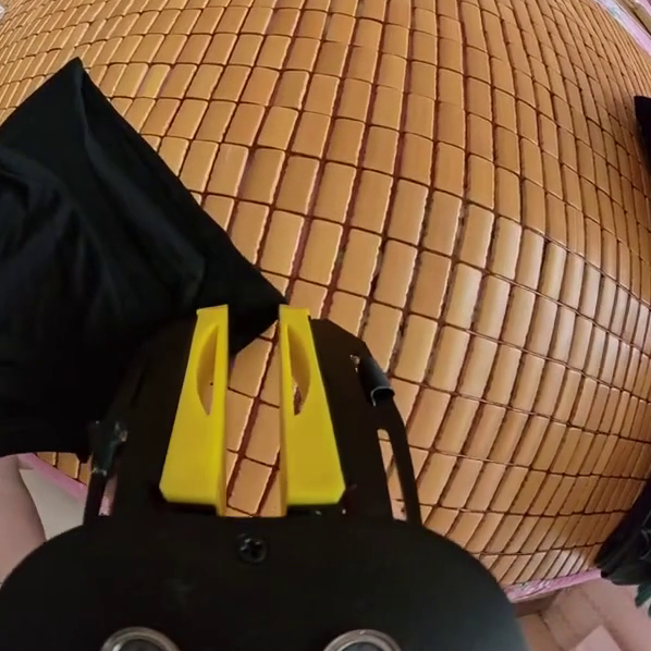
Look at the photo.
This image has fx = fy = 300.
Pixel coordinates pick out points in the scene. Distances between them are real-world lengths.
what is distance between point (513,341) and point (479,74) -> It comes to 17.2 cm.
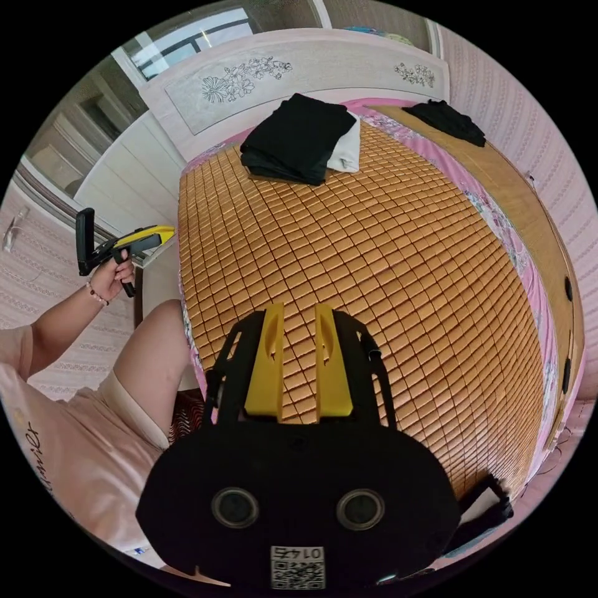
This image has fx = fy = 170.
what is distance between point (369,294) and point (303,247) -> It comes to 15.6 cm.
